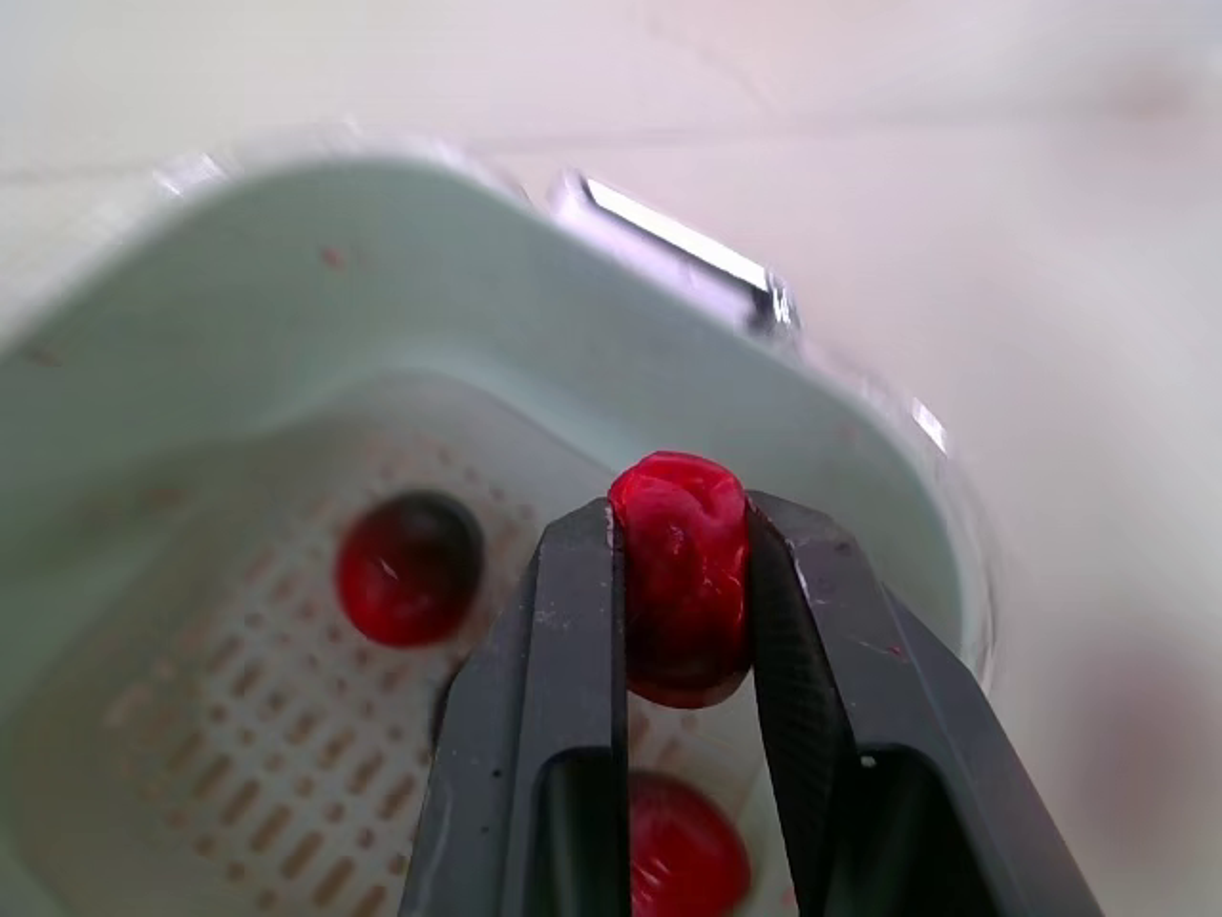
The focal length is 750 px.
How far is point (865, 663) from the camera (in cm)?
6.3
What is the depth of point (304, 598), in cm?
16.9
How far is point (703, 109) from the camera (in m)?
0.25
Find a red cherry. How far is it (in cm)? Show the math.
Position in the image: (392, 597)
Opposite edges: (341, 551), (476, 585)
Size in the image = √((476 - 341)² + (585 - 551)²) = 139 px
Real size ≈ 3.2 cm
Distance = focal length · real size / size in the image = 750 · 3.2 / 139 = 17.3 cm
